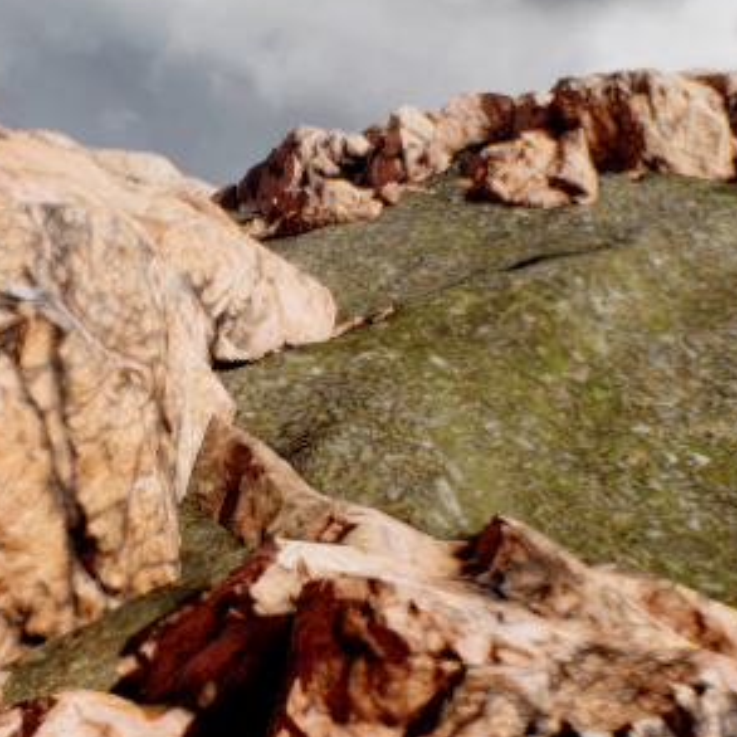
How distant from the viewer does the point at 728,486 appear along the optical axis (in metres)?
44.3

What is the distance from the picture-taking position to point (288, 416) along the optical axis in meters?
42.1

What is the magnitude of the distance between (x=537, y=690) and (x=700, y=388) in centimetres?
3925

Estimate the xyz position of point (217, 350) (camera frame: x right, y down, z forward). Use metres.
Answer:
(-8.95, -0.93, 46.37)

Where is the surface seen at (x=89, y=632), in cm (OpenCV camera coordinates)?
(-987, 939, 2647)

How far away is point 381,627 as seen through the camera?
2049 centimetres

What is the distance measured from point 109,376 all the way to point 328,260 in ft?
176

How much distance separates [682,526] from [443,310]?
21.5 metres

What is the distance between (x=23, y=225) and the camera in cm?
2527

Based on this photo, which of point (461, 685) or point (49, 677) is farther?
point (49, 677)

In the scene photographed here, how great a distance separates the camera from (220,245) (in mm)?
45810

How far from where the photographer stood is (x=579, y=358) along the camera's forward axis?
53754 millimetres

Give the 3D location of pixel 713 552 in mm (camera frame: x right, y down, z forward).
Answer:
(14674, 8335, 38548)

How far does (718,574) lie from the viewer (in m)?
36.7

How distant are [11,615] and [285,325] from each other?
30842 millimetres

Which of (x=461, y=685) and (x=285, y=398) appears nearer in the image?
(x=461, y=685)

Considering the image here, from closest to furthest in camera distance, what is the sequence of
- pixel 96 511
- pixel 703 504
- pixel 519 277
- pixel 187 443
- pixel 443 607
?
pixel 443 607 < pixel 96 511 < pixel 187 443 < pixel 703 504 < pixel 519 277

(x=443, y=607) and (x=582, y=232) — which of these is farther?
(x=582, y=232)

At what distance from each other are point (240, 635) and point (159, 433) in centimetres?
980

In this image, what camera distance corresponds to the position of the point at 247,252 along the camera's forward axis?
48640 millimetres

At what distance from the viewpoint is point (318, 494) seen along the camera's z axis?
3556cm

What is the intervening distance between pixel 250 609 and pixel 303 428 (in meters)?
17.1

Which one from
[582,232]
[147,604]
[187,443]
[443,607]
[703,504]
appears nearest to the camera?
[443,607]
